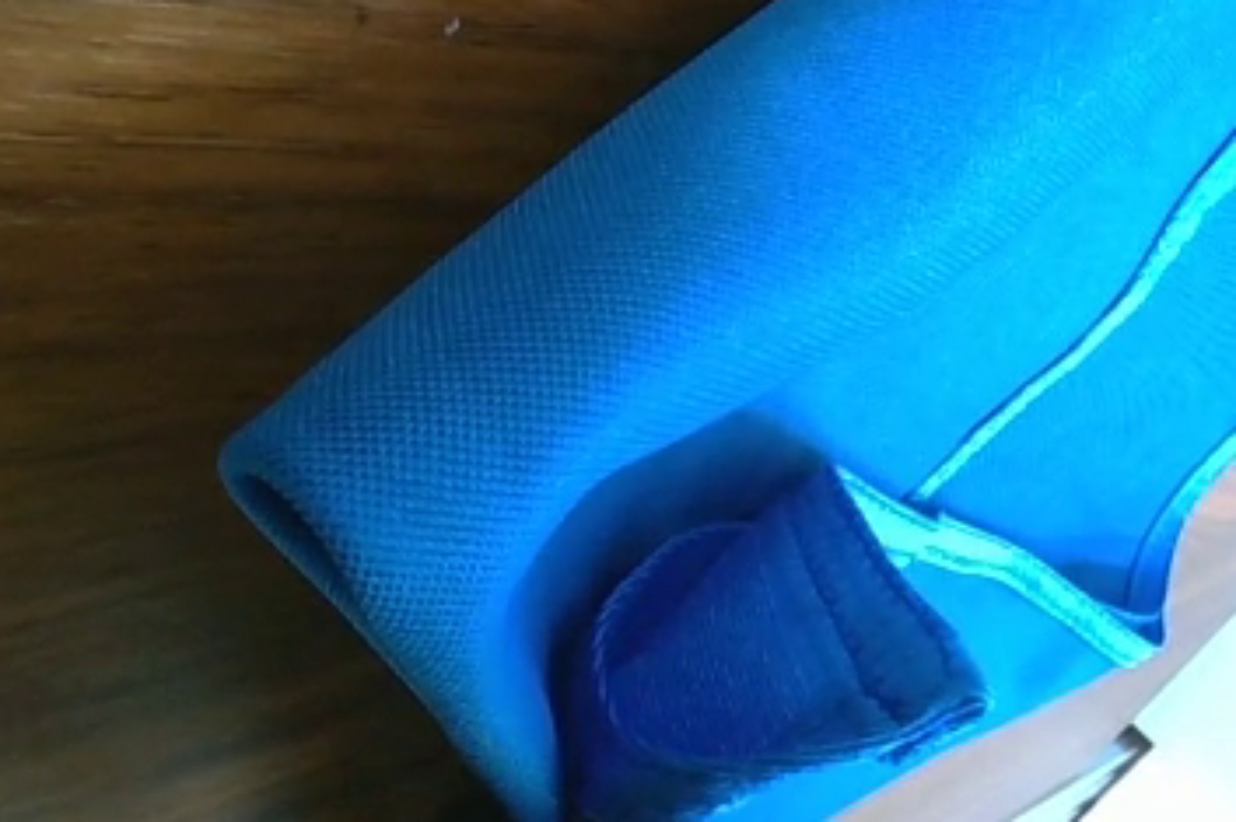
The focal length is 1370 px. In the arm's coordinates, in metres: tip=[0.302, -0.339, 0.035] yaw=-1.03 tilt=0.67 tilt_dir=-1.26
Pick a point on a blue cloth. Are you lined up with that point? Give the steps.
Blue cloth: at (786, 452)
Spot straight below the gripper: (453, 615)
Offset right in the picture ≈ 0.036 m
Offset up in the picture ≈ 0.018 m
Picture right, in the arm's axes = (cos(yaw), sin(yaw)) = (cos(-1.03), sin(-1.03)) = (0.515, -0.857)
Picture up, in the arm's axes = (-sin(yaw), cos(yaw)) = (0.857, 0.515)
Move = offset right * picture right + offset up * picture up = 0.036 * (0.515, -0.857) + 0.018 * (0.857, 0.515) = (0.034, -0.022) m
Target = tip + move = (0.302, -0.339) + (0.034, -0.022) = (0.336, -0.361) m
Distance to move = sqrt(0.034^2 + (-0.022)^2) = 0.040 m
Lined up (within 0.02 m)? 0.040 >= 0.02, so no
